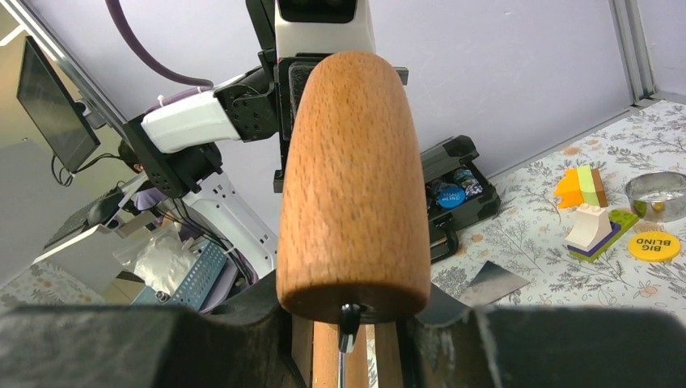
Q1. For the spot at pixel 30,286 and the spot at pixel 330,225, whose distance to the camera is larger? Tell me briefly.
A1. That would be the spot at pixel 30,286.

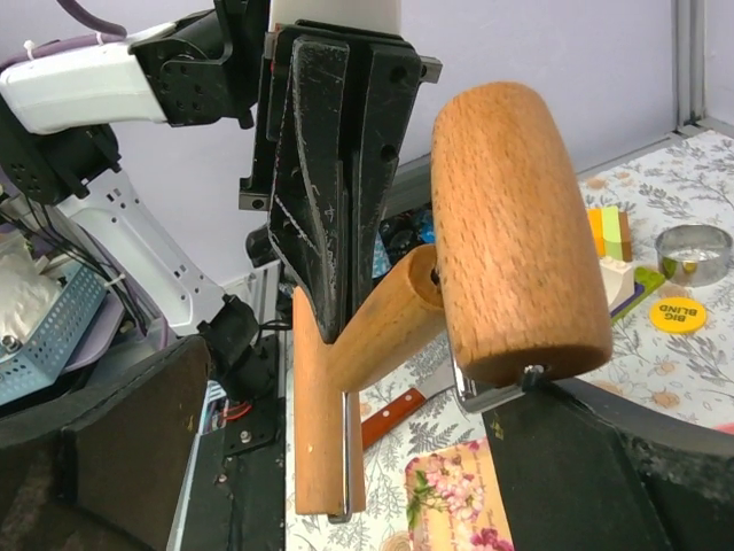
Q2. For the spot at pixel 532,449 and the spot at pixel 5,49, whose distance to the camera is larger? Tell me briefly.
A2. That would be the spot at pixel 5,49.

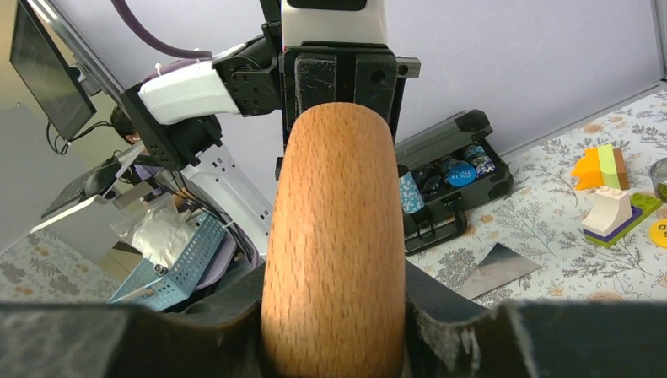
Q3. For the spot at pixel 630,126 and the spot at pixel 171,70, whose distance to the camera is larger? Tell me briefly.
A3. That would be the spot at pixel 630,126.

